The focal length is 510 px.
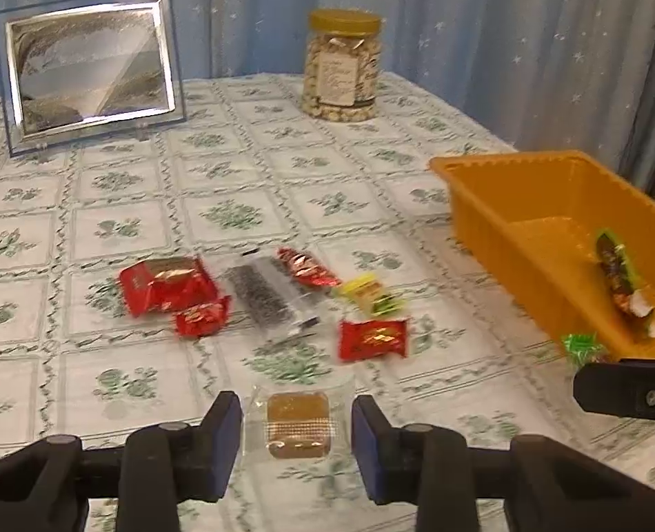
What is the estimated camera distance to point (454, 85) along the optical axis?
3.533 feet

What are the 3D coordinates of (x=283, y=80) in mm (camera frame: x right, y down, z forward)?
(-70, -302, 800)

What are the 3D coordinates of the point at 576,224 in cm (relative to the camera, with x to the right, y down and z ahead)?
(26.7, -4.6, 50.7)

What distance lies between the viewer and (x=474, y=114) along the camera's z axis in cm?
110.2

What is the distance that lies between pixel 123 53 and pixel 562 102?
1.132 meters

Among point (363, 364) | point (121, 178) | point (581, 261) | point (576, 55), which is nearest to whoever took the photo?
point (363, 364)

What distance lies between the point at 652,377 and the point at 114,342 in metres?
0.303

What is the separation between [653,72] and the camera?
3.737 feet

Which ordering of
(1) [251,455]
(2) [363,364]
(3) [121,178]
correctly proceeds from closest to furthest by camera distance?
(1) [251,455]
(2) [363,364]
(3) [121,178]

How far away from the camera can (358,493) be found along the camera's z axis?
25.0cm

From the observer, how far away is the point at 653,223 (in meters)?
0.424

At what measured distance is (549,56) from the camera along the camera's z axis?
1094mm

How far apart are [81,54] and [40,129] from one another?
0.327ft

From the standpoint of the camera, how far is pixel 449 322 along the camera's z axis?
367mm

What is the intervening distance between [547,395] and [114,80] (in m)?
0.549

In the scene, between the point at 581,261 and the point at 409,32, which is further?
the point at 409,32

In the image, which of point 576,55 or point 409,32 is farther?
point 576,55

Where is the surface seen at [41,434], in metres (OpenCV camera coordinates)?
(-0.162, 0.096, 0.250)

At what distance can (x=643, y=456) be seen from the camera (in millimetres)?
273

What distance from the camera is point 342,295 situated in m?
0.379

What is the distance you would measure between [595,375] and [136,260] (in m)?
0.335

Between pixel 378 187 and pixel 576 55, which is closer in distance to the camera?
pixel 378 187

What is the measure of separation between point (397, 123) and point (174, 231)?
14.82 inches
